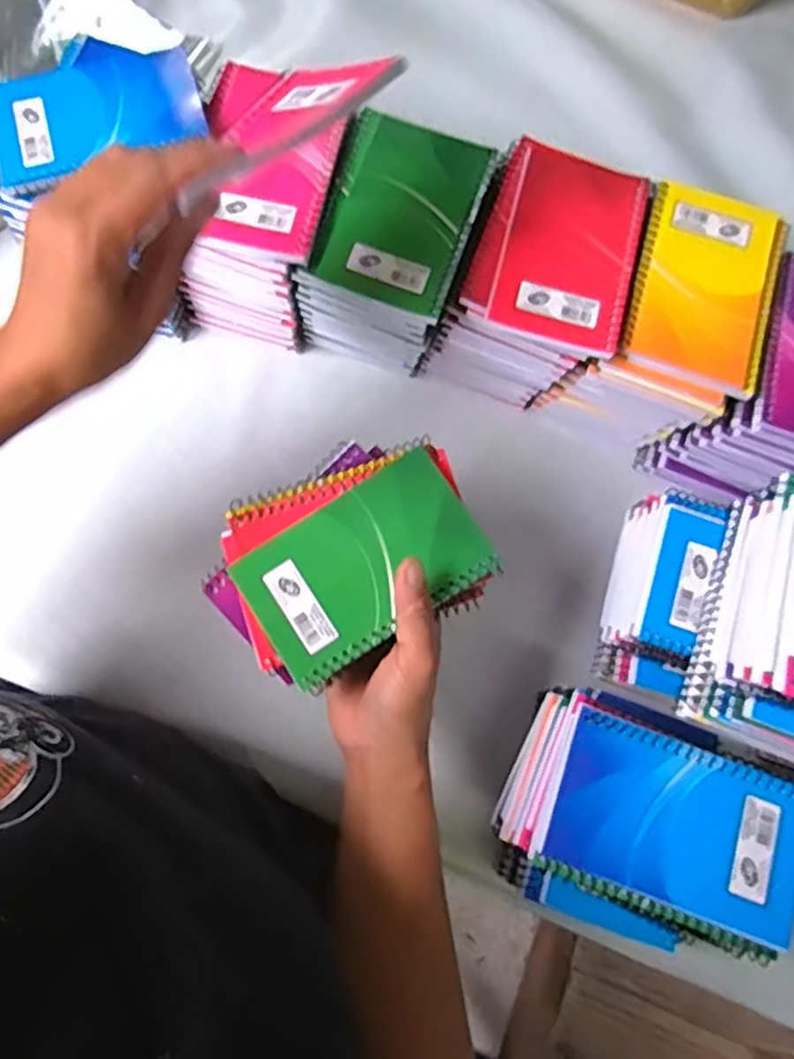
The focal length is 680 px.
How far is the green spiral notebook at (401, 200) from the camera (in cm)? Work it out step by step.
Endpoints: (431, 129), (369, 298)
Actual size ≈ 11.5 cm
Apparent size = sqrt((431 - 369)^2 + (298 - 129)^2) = 180 px
Distance = focal length * actual size / apparent size = 680 * 11.5 / 180 = 43.4 cm
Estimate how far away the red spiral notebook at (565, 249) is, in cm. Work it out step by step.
Endpoints: (589, 161), (527, 339)
Actual size ≈ 12.0 cm
Apparent size = sqrt((589 - 527)^2 + (339 - 161)^2) = 188 px
Distance = focal length * actual size / apparent size = 680 * 12.0 / 188 = 43.4 cm
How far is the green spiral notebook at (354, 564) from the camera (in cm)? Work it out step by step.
Endpoints: (251, 616), (458, 494)
Actual size ≈ 13.3 cm
Apparent size = sqrt((458 - 251)^2 + (616 - 494)^2) = 240 px
Distance = focal length * actual size / apparent size = 680 * 13.3 / 240 = 37.7 cm
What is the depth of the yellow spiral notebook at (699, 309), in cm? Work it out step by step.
Endpoints: (731, 198), (678, 399)
Actual size ≈ 13.3 cm
Apparent size = sqrt((731 - 678)^2 + (399 - 198)^2) = 208 px
Distance = focal length * actual size / apparent size = 680 * 13.3 / 208 = 43.5 cm
